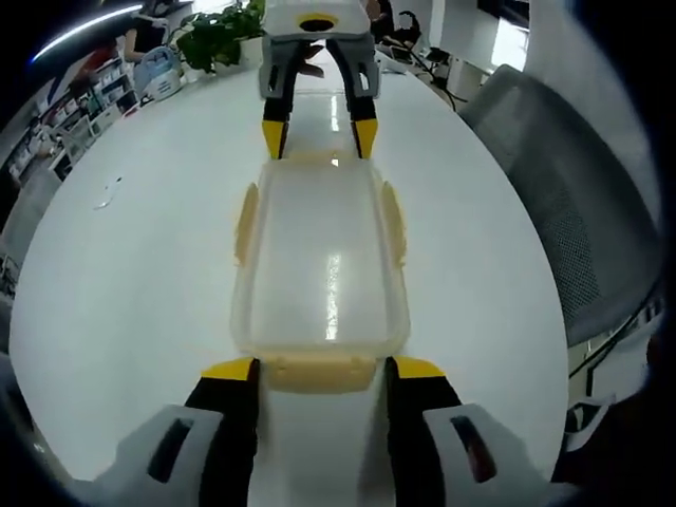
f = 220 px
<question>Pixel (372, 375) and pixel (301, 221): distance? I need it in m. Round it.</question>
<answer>0.12 m</answer>
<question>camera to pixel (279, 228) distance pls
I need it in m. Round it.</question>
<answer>0.17 m</answer>
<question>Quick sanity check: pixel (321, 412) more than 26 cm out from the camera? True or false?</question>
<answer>False</answer>
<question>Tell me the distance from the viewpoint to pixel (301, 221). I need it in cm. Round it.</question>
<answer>17 cm</answer>
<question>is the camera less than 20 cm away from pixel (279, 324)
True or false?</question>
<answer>True</answer>
